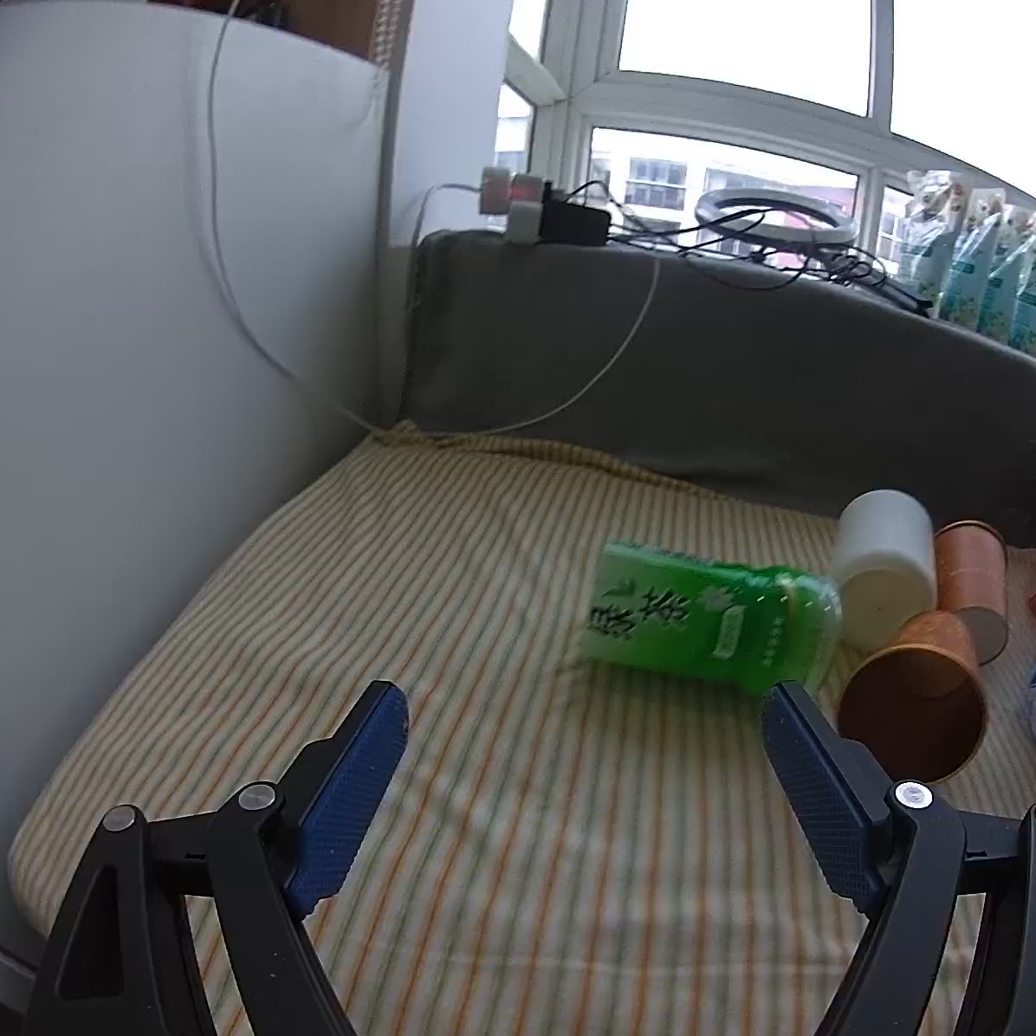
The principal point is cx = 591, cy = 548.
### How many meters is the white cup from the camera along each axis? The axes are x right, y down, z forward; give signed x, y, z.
(0.165, 0.011, 0.260)

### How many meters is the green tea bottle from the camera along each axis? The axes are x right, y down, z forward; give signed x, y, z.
(0.035, 0.030, 0.234)

